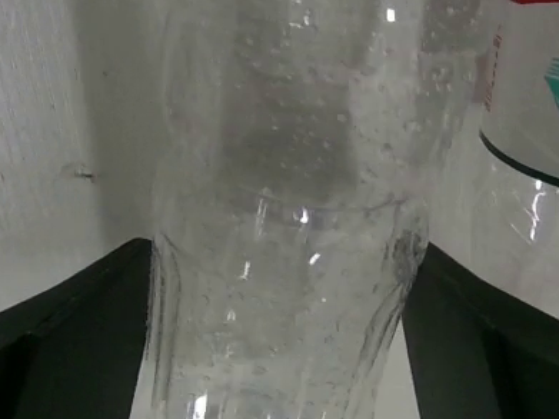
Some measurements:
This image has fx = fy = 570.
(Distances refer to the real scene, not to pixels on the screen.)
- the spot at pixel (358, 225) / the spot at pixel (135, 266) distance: 68 mm.
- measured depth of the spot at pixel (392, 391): 215 mm.
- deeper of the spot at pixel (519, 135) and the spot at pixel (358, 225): The spot at pixel (358, 225).
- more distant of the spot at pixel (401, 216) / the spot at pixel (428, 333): The spot at pixel (401, 216).
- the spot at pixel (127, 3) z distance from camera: 125 mm.
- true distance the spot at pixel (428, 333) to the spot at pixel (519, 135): 49 mm.
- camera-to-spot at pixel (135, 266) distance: 130 mm.
